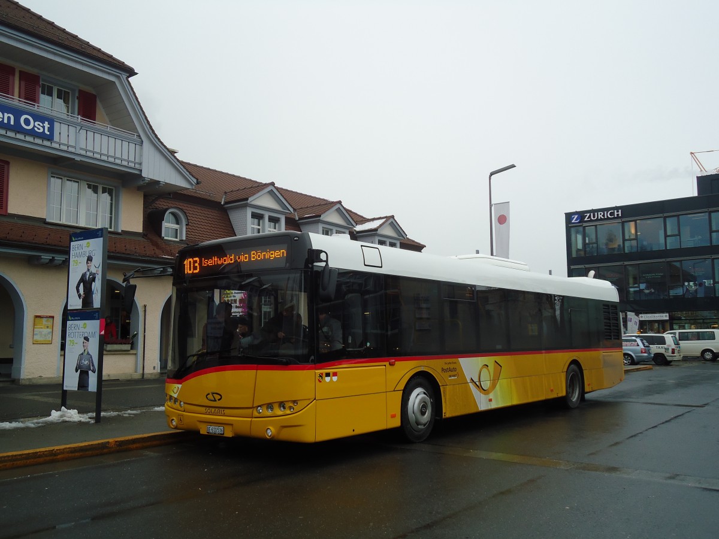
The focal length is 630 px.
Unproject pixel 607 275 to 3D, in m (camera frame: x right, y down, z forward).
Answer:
(22.83, 0.52, 58.44)

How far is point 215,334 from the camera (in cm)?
832

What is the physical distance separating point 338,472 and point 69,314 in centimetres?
670

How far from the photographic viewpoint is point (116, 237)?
2073 centimetres

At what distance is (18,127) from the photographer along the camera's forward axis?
1736 cm

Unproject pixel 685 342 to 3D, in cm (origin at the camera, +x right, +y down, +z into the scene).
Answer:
(2088, 470, 4059)

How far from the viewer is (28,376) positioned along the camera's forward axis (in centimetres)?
1775

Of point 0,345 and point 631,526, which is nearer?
point 631,526

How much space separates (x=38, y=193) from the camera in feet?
60.8

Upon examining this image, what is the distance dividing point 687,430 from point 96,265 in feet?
35.2

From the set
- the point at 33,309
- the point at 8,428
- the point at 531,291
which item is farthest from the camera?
the point at 33,309

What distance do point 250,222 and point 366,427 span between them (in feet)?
60.9

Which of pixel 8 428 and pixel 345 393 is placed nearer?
pixel 345 393

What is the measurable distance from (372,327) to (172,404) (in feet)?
9.70

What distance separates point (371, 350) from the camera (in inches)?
341

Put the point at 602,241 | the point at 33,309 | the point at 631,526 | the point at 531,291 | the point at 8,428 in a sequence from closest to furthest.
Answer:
the point at 631,526 → the point at 8,428 → the point at 531,291 → the point at 33,309 → the point at 602,241

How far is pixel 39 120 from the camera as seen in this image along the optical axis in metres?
17.9

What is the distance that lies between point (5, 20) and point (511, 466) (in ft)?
57.3

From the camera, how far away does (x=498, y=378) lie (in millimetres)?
11328

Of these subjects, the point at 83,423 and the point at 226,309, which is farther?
the point at 83,423

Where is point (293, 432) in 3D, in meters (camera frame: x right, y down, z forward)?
(-0.79, 1.94, 7.57)

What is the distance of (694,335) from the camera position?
4050 centimetres

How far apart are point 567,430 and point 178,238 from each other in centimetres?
1661
